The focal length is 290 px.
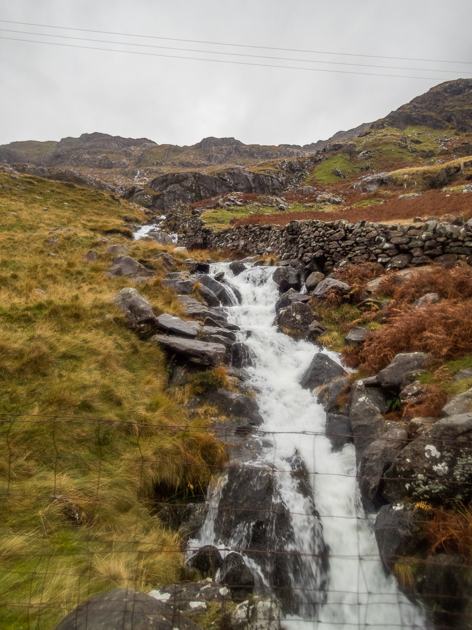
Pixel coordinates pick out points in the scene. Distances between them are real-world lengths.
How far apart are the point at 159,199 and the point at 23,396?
168 feet

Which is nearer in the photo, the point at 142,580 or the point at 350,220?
the point at 142,580

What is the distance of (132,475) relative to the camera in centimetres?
518

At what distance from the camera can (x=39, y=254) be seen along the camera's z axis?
1495 centimetres

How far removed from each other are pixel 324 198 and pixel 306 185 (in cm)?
1603

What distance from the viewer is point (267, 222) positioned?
2539 cm

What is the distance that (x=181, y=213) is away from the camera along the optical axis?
40.2 meters

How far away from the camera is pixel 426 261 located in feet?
40.1

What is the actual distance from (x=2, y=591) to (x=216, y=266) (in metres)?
18.5

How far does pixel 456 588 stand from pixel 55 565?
481cm

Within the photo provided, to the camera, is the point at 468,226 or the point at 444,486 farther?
the point at 468,226

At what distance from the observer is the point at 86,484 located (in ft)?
15.6

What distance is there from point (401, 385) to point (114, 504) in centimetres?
635

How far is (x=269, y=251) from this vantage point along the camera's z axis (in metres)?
21.5

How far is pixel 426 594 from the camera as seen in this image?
3.67 meters

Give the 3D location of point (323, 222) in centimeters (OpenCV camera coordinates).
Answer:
(504, -531, 1691)

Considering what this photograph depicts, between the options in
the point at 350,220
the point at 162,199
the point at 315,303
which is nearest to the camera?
the point at 315,303

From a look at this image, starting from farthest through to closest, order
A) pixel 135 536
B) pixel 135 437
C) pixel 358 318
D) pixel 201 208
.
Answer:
pixel 201 208 > pixel 358 318 > pixel 135 437 > pixel 135 536

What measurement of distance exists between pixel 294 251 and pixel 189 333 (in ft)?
35.6

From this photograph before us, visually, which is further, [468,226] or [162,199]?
[162,199]

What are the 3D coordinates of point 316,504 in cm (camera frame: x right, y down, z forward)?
(156, 368, 568)

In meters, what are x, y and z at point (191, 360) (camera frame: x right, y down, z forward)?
(-1.37, 1.41, 8.98)

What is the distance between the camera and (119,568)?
12.1 feet
